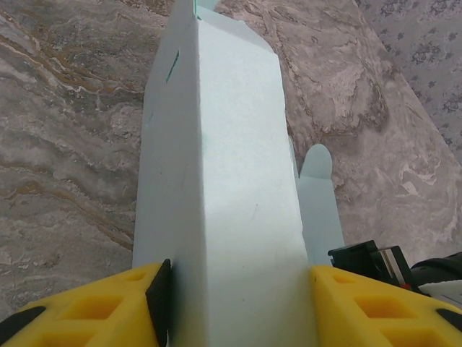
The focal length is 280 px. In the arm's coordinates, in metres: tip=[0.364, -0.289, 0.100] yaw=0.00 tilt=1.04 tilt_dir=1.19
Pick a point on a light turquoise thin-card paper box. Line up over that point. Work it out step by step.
Light turquoise thin-card paper box: at (216, 145)
Where the gripper would land: (238, 280)
Gap right in the picture ≈ -0.019 m
Gap up in the picture ≈ 0.037 m
Picture right, in the arm's axes = (cos(yaw), sin(yaw)) = (cos(0.00), sin(0.00)) = (1.000, 0.000)
Picture up, in the arm's axes = (-sin(yaw), cos(yaw)) = (0.000, 1.000)
Move = gap right · picture right + gap up · picture up = -0.019 · (1.000, 0.000) + 0.037 · (0.000, 1.000) = (-0.019, 0.037) m
Target = tip + move = (0.364, -0.289) + (-0.019, 0.037) = (0.345, -0.252) m
Length of the move = √((-0.019)² + 0.037²) = 0.042 m
Lined up before the move (within 0.02 m)? 0.042 ≥ 0.02, so no
